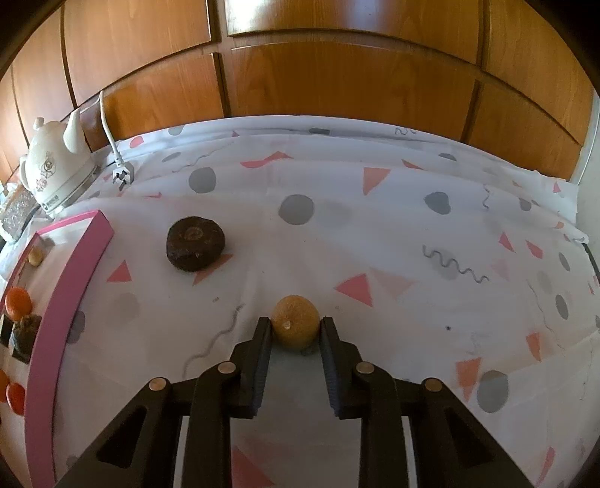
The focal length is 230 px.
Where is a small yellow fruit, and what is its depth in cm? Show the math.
Pixel: (296, 327)
Opposite edges: (291, 349), (298, 295)
Size in the image = sqrt((298 - 291)^2 + (349 - 295)^2) = 54 px
Physical size: about 2.7 cm
Depth = focal length * physical size / size in the image = 230 * 2.7 / 54 = 11.5 cm
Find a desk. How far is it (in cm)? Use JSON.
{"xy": [375, 233], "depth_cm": 17.1}
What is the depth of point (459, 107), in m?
0.22
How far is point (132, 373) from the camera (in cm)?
10.3
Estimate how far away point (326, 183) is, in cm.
19.3
